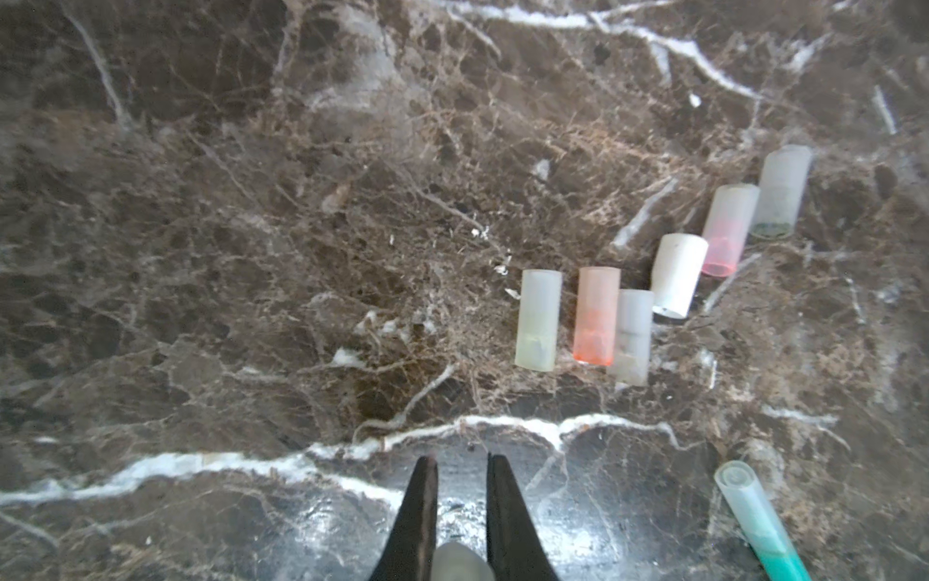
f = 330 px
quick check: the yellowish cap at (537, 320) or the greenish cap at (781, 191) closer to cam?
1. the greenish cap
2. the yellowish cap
2. the yellowish cap
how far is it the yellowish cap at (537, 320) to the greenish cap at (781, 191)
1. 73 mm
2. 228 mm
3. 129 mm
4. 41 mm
3. 129 mm
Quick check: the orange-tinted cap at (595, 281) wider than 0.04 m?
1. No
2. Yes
1. No
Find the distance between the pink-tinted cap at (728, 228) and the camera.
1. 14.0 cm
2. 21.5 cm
1. 14.0 cm
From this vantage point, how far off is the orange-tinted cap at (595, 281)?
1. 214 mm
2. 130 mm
2. 130 mm
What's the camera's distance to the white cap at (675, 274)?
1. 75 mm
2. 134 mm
2. 134 mm
